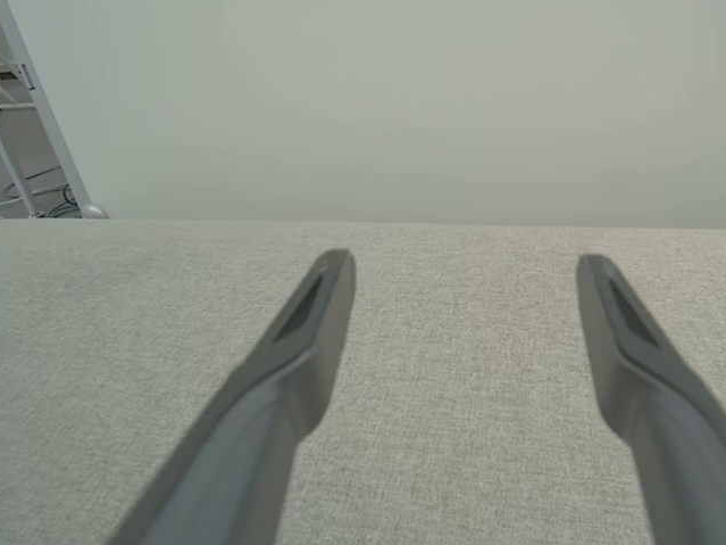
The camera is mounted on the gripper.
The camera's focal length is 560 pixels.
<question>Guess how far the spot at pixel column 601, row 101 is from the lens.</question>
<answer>54.3 centimetres</answer>
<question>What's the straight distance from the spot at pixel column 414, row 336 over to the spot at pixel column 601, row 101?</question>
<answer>37.8 centimetres</answer>
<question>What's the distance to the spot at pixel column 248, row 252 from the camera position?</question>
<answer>44.9 centimetres</answer>
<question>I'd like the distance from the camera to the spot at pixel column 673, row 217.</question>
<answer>58.6 centimetres</answer>
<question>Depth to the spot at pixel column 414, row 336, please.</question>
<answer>32.2 centimetres</answer>
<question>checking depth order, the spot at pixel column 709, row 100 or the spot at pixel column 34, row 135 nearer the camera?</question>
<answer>the spot at pixel column 709, row 100</answer>
